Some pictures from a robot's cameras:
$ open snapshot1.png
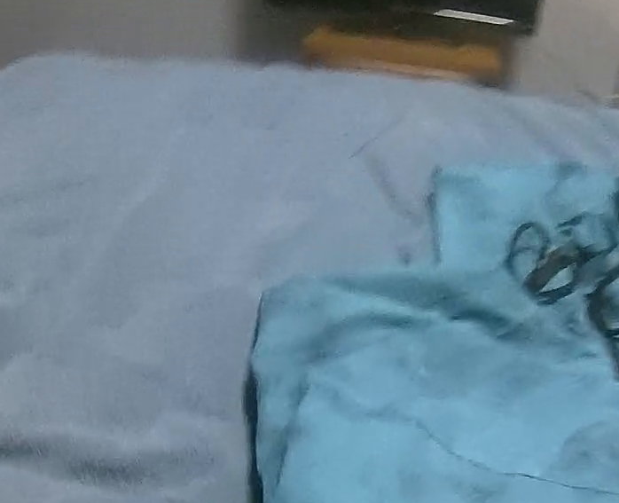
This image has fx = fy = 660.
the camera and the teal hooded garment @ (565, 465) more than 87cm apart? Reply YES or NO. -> NO
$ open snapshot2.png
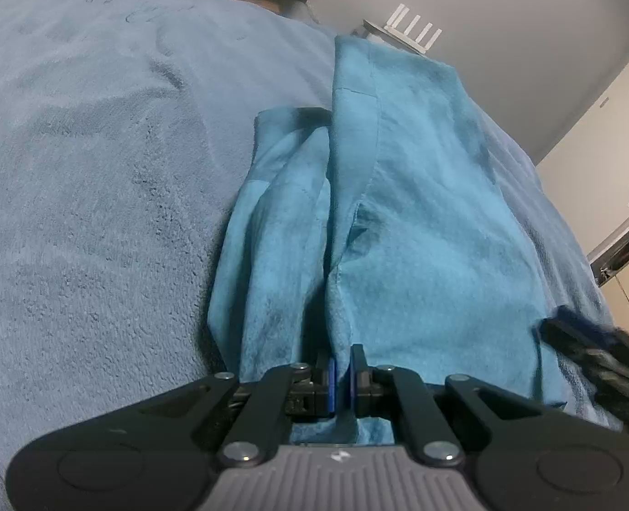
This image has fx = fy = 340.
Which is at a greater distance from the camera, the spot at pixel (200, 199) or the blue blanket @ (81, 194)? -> spot at pixel (200, 199)
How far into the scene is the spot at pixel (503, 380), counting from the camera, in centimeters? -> 18.5
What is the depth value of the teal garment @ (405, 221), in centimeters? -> 20.4
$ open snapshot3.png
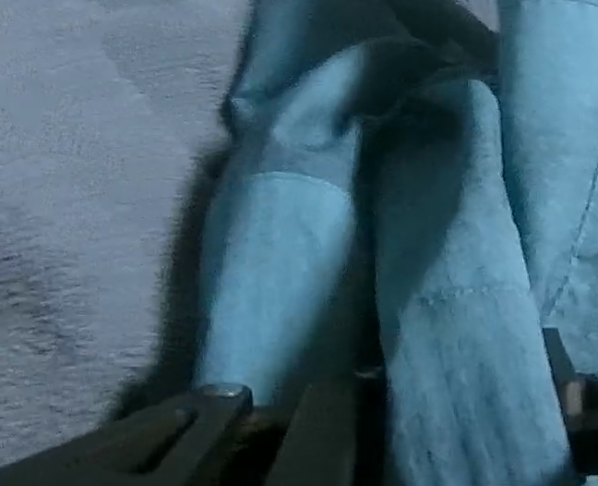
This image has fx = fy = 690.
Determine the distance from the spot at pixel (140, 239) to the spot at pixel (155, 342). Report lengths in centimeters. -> 2.9
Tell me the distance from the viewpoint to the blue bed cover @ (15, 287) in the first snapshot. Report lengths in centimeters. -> 51.5
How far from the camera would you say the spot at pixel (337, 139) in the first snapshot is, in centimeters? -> 81.8
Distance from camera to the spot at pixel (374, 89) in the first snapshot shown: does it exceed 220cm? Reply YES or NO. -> NO
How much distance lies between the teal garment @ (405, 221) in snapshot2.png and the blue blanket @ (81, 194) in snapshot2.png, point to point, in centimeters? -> 19.9
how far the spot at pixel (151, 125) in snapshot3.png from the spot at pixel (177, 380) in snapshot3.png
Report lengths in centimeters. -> 7.9
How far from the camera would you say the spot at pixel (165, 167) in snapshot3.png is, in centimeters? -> 20.7
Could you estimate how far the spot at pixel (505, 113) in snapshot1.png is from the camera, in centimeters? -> 96.3
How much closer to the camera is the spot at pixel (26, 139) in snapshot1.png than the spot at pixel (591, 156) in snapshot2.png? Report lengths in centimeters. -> 99.7
